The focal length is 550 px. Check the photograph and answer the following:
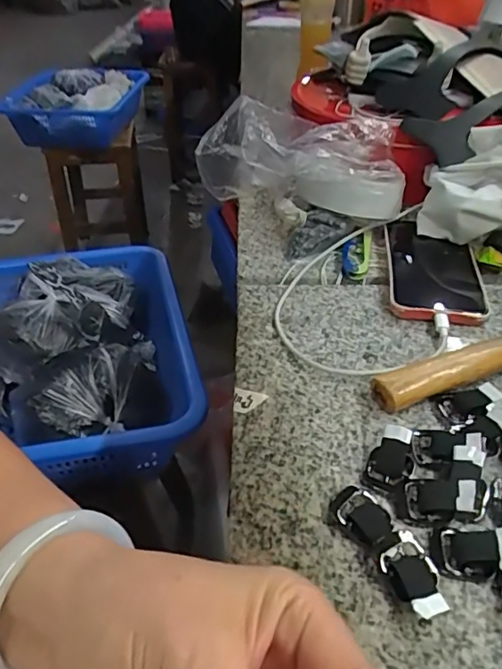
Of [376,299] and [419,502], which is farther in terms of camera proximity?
[376,299]

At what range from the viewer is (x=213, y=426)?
80.5 cm

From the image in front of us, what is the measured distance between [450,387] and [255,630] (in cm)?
22.9

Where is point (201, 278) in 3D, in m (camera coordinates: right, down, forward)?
(-0.152, -0.171, 1.664)

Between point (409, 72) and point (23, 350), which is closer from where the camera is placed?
point (409, 72)

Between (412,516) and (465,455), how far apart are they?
0.155 ft

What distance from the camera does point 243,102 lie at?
1.731ft

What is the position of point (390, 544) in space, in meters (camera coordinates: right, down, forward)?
(0.068, 0.103, 0.274)

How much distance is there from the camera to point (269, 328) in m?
0.420

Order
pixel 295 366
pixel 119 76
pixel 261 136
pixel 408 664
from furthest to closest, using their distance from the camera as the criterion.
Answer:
pixel 119 76 > pixel 261 136 > pixel 295 366 > pixel 408 664

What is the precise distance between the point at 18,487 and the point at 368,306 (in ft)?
0.950

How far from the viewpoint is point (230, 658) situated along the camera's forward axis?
160 millimetres

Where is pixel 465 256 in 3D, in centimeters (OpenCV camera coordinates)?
(19.3, -7.1, 49.4)

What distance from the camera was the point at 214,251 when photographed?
152.6cm

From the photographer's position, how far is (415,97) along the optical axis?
1.940ft

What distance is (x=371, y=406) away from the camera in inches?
13.99

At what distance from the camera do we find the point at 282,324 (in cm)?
42.4

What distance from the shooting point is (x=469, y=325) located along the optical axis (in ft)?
1.374

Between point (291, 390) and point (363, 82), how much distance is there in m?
0.456

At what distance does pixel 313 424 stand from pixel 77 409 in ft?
1.270

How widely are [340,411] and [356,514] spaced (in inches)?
3.08

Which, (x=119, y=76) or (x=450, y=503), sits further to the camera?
(x=119, y=76)

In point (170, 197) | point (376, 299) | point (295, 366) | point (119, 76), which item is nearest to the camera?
point (295, 366)
